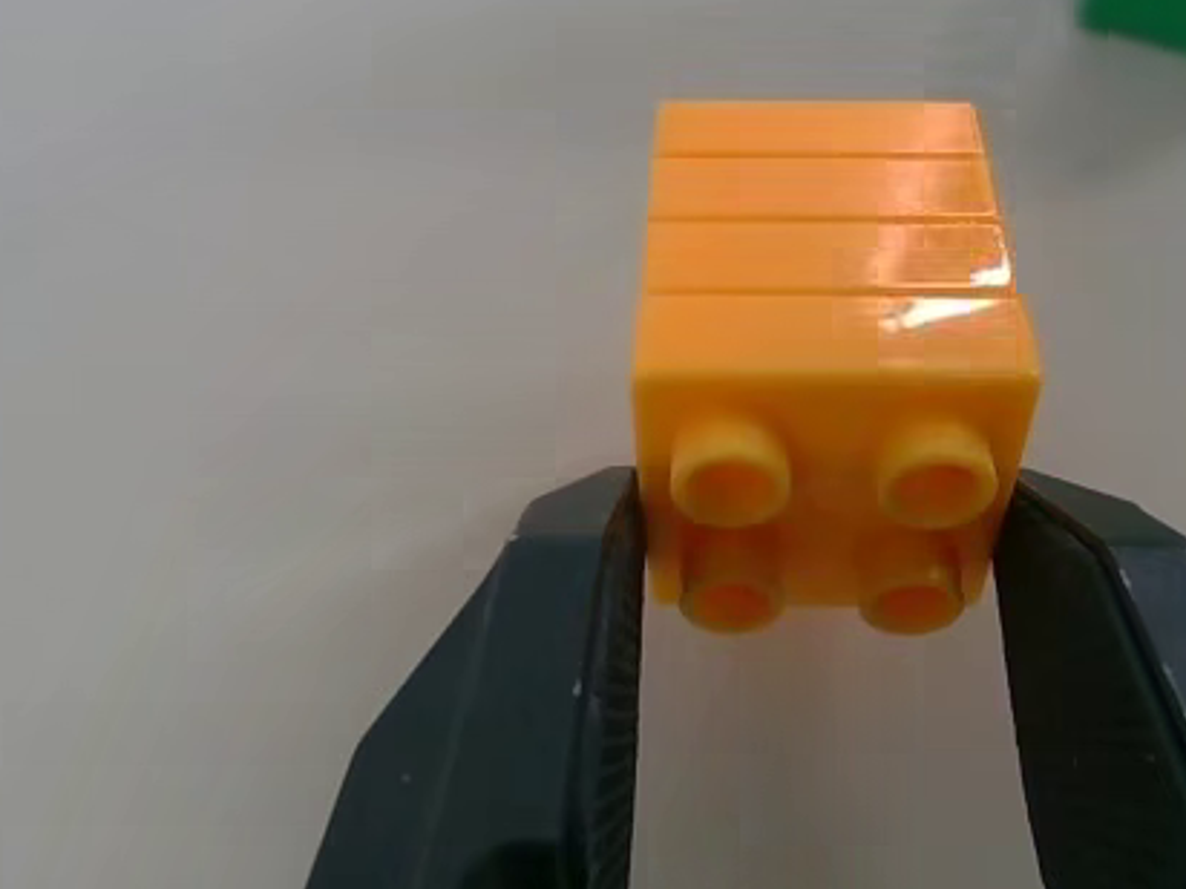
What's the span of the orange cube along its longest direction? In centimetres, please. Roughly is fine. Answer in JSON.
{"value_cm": 5}

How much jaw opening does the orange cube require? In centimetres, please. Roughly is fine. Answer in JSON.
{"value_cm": 3}

